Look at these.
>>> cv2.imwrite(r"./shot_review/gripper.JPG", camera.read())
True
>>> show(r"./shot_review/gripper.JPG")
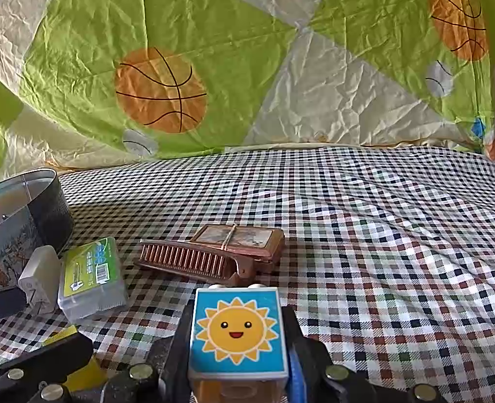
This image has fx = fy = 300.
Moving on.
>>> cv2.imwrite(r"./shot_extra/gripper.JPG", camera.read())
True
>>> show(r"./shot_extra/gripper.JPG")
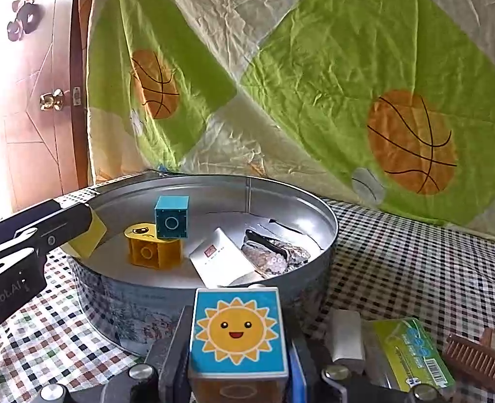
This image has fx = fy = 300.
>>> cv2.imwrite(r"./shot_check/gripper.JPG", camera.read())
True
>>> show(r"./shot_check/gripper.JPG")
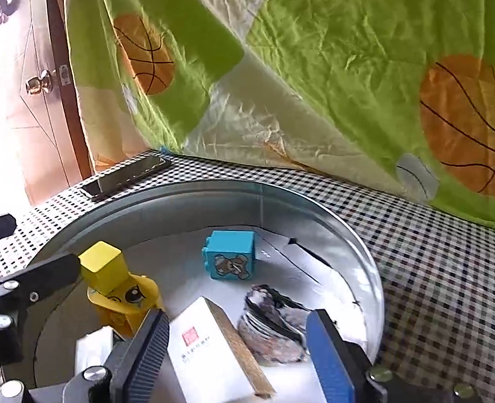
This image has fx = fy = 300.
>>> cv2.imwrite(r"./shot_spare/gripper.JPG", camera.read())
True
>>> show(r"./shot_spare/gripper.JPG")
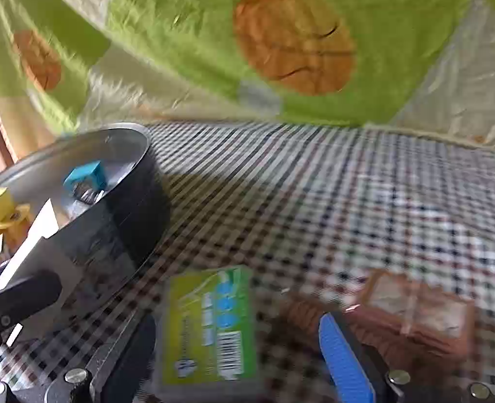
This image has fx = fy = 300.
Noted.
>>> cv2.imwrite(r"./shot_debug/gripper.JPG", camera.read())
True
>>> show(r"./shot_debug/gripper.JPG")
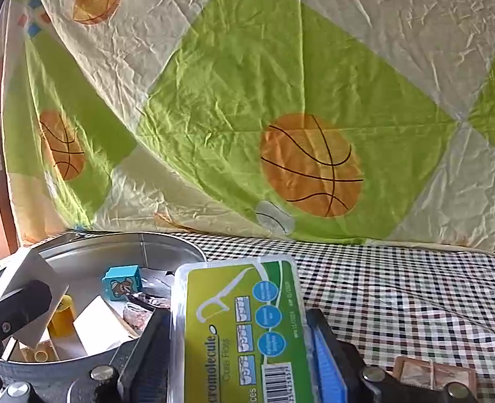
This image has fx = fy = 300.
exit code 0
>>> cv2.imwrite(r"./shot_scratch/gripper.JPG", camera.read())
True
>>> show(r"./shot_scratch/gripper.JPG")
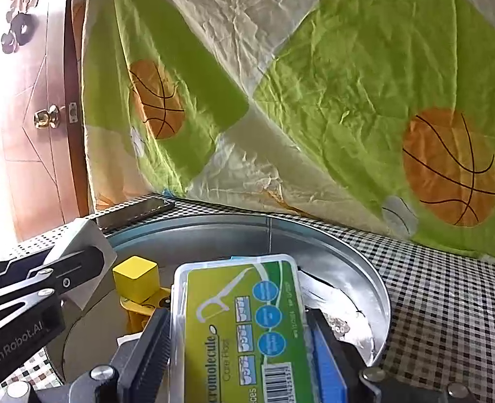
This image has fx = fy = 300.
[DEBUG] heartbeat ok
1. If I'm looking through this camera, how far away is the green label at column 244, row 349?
3.6 inches.
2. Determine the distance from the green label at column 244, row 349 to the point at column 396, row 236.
16.0 inches.
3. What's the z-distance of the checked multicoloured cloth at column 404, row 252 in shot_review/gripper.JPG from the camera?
8.8 inches.
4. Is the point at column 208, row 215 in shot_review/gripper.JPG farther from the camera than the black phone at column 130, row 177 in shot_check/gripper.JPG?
No.
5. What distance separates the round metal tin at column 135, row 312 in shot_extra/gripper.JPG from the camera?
6.6 inches.
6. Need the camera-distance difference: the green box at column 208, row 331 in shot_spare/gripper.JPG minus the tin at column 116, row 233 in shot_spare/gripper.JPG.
-2.1 inches.
